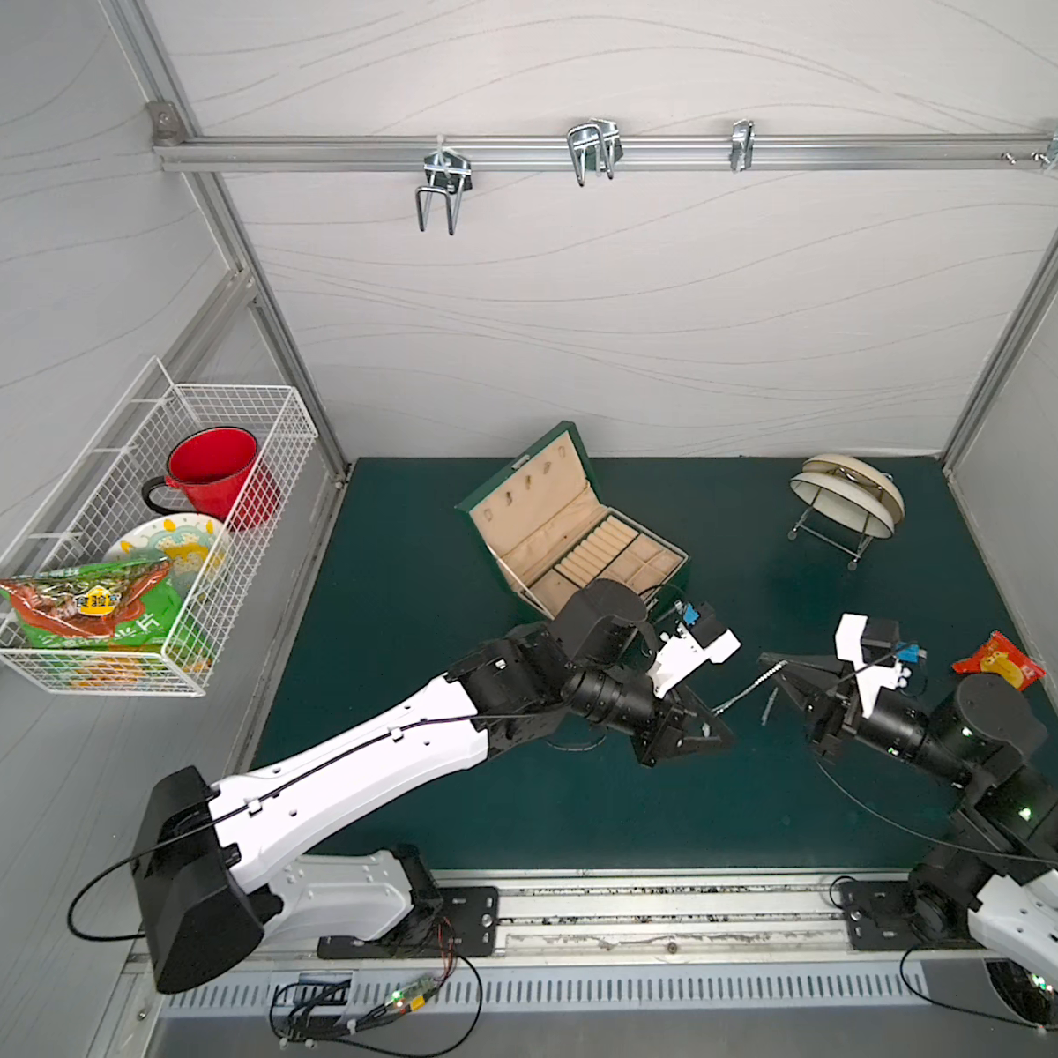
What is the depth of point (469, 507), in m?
0.900
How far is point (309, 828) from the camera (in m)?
0.431
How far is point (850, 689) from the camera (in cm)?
60.5
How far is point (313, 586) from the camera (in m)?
1.059
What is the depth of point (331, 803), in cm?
43.4
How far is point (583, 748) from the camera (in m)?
0.628
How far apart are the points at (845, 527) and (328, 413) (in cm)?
93.8
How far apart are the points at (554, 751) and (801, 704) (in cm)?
24.6
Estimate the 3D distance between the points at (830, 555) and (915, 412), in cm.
34.1
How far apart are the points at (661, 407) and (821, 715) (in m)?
0.699
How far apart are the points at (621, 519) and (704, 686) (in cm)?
48.1
